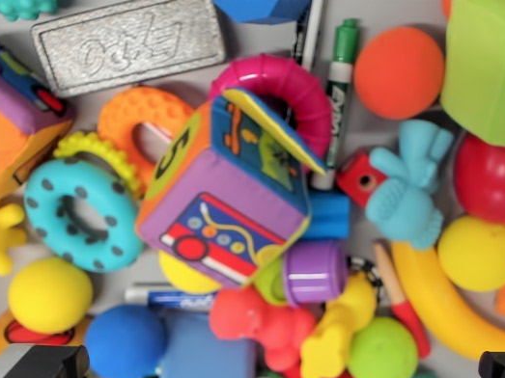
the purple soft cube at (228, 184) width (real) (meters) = 0.10
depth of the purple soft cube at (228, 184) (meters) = 0.28
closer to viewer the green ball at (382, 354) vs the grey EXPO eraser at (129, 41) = grey EXPO eraser
